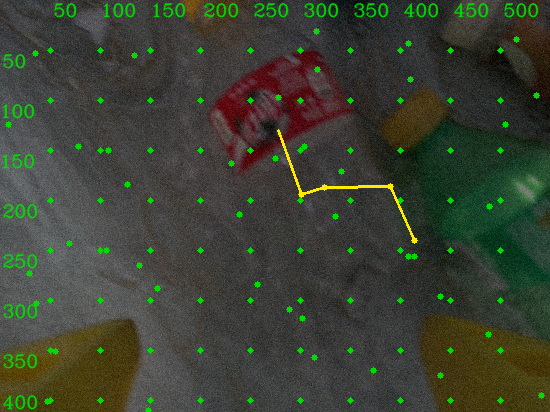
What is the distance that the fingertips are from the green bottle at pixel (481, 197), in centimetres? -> ~10.9 centimeters.
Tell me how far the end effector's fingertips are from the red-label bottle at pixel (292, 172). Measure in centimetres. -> ~6.8 centimeters.
